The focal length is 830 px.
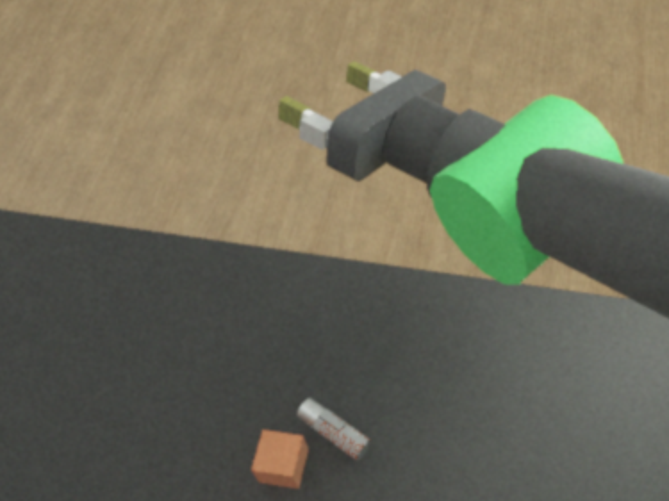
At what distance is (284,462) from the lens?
2.415 feet

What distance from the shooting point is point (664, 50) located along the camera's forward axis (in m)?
1.94

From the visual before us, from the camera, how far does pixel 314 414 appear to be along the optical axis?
77.1cm

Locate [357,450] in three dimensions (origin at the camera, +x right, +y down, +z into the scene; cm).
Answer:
(2.1, 17.7, 75.1)

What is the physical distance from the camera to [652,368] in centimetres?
77.7

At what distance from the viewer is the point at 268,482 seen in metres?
0.76

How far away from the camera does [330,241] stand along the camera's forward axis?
1.76 meters

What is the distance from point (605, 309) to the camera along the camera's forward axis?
2.670ft

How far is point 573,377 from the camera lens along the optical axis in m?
0.78

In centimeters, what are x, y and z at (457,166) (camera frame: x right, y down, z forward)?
(9.2, -6.3, 61.8)

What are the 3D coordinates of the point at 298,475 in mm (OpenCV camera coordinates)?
(-31, 198, 752)

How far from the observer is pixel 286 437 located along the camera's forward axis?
29.42 inches
